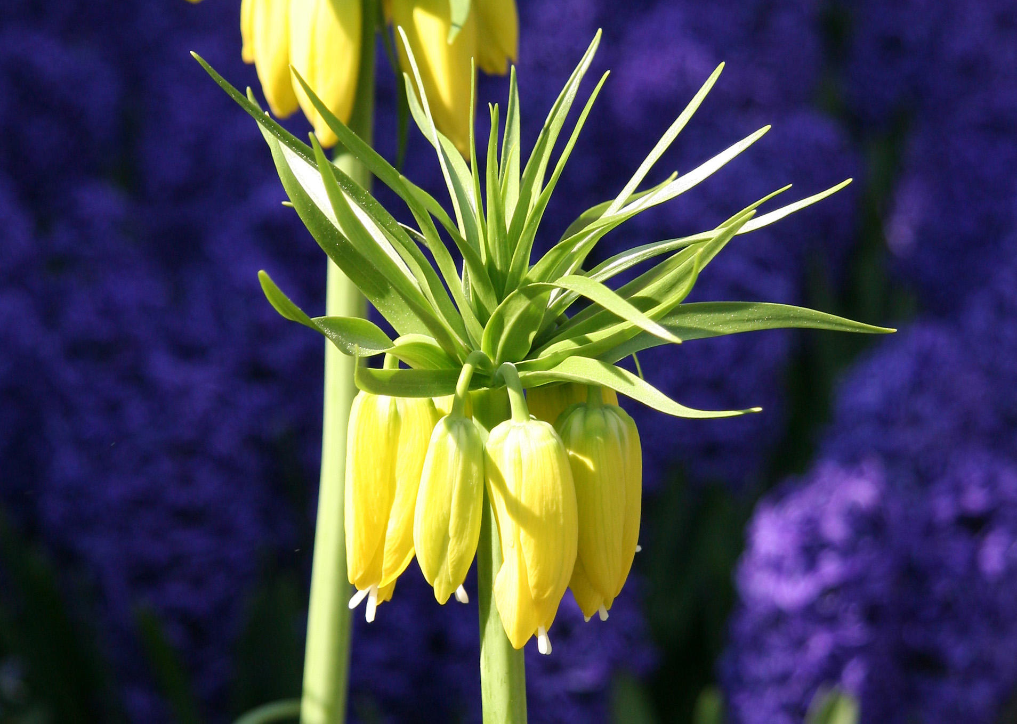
How much distance lies between the yellow crown imperial flower @ <531, 523> and the green leaf crown @ <500, 257>, point to point? Answer in centimeters. Number only.
6.6

For the log: distance between the narrow green leaf @ <741, 323> and the pointed green leaf @ <620, 385>? Answer in centimeters. Number only.
3.4

I'd like the distance from the camera to the narrow green leaf @ <741, 323>. Answer in centimeters. Number only.
36.0

Give me the depth of pixel <550, 403>. Answer in centimeters. Number only.
38.6

For this image, is the green leaf crown less than 70 cm away from the camera? (Y/N)
Y

Distance of the pointed green leaf @ <620, 385> from camera < 60 cm? (Y/N)
Y

depth from camera for the yellow crown imperial flower @ <531, 523>
Answer in centimeters. Number only.
35.4

i need the depth for pixel <534, 358>
Answer in centimeters. Number only.
36.8

